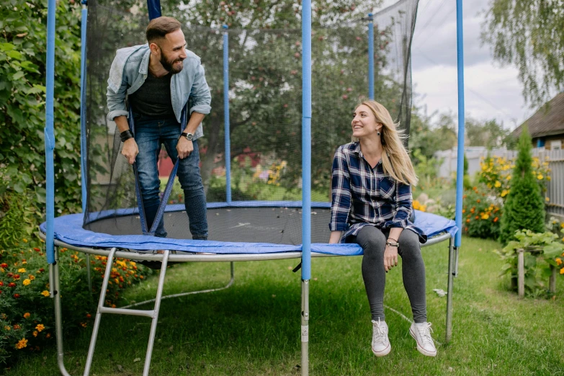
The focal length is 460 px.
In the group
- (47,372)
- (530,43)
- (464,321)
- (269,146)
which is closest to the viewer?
(47,372)

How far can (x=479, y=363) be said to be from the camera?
173 centimetres

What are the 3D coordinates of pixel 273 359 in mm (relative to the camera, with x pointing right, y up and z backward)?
(-34, -677, -1819)

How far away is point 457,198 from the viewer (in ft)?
6.24

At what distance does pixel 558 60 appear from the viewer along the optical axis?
495 centimetres

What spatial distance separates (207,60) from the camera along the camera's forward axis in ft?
9.46

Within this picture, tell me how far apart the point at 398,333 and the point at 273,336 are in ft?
1.81

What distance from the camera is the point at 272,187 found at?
268 cm

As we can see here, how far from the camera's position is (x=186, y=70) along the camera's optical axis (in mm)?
1725

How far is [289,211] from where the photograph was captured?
2715mm

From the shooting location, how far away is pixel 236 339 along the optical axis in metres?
2.03

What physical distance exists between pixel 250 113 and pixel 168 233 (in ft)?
3.38

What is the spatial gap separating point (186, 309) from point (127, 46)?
4.56ft

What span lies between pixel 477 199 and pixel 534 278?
2.06 meters

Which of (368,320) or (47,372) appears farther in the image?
(368,320)

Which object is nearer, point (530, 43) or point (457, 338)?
point (457, 338)

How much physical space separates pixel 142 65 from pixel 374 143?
899 mm

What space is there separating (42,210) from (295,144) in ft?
5.16

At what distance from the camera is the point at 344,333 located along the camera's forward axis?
210 centimetres

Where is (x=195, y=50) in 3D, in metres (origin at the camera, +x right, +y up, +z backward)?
(-0.53, 0.84, -2.82)

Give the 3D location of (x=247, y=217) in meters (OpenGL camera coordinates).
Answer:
(-0.20, -0.16, -2.61)

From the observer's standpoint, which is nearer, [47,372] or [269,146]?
[47,372]

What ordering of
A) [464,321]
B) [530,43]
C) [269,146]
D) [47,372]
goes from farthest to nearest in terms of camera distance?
1. [530,43]
2. [269,146]
3. [464,321]
4. [47,372]
